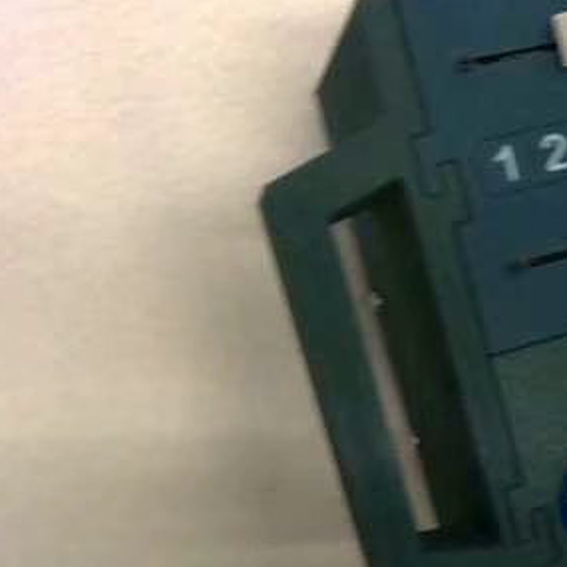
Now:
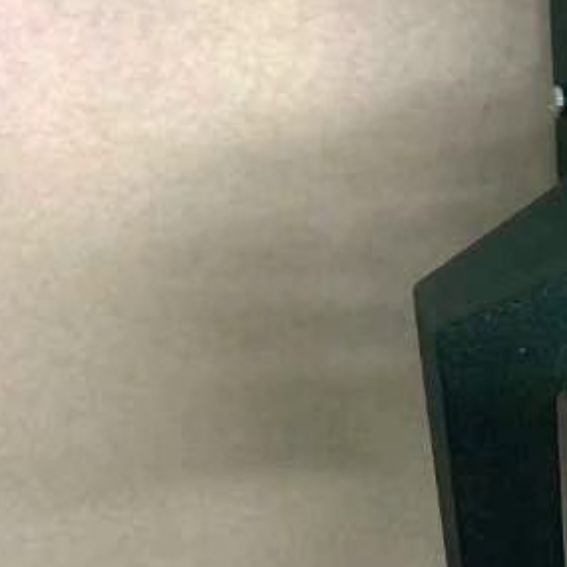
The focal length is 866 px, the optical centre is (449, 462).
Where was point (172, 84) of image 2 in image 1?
[174, 22]
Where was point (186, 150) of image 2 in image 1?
[180, 58]
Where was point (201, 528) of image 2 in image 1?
[173, 313]
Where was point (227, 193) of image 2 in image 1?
[203, 85]
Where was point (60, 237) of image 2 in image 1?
[101, 104]
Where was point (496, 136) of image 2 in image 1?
hidden
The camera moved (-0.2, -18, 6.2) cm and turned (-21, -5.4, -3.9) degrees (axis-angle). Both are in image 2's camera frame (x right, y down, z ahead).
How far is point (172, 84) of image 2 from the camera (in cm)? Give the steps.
In image 1: (174, 22)
Lens distortion: too large to triangulate
Depth ≈ 16.3 cm
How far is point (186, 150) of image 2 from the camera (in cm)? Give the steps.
In image 1: (180, 58)
Lens distortion: small
Corrected for the turn = (180, 58) rotated by (21, 5.4, 3.9) degrees = (249, -436)
Disparity in y = -436 - 150 = -586 px
Pixels from centre = -436 - 462 = -898 px
Depth = (focal length · move down - pixels from centre · move ahead) / disparity = (866 · (-18) - (-898) · 6.2) / (-586) = (-15588 - (-5567.6)) / (-586) = -10020.4 / (-586) = 17.1 cm
